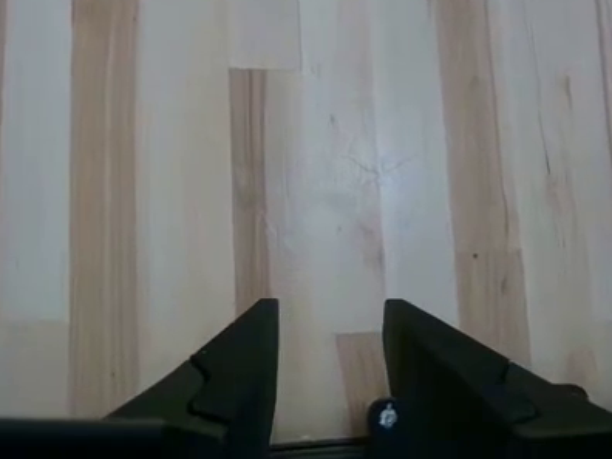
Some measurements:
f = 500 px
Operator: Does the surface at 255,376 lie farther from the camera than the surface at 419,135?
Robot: no
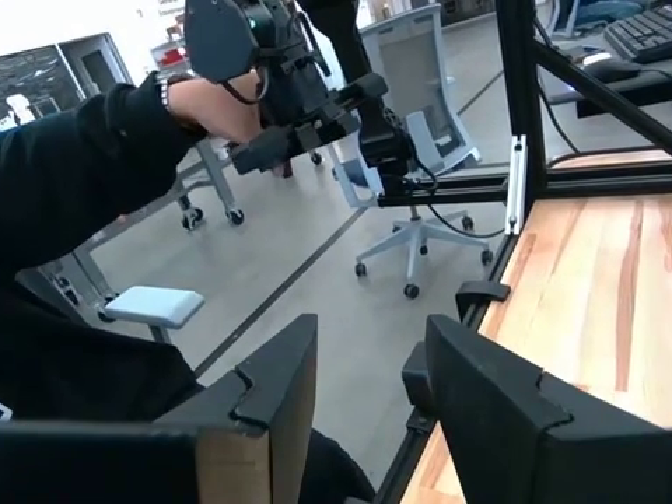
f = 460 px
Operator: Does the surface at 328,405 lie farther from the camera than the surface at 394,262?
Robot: no
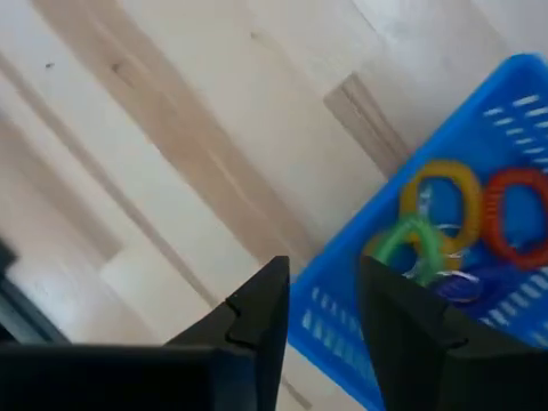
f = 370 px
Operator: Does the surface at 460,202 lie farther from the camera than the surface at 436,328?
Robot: yes
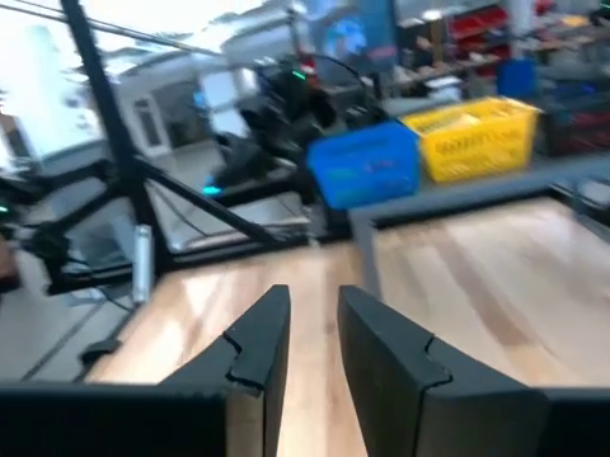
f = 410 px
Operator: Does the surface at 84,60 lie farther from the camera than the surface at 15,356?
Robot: no
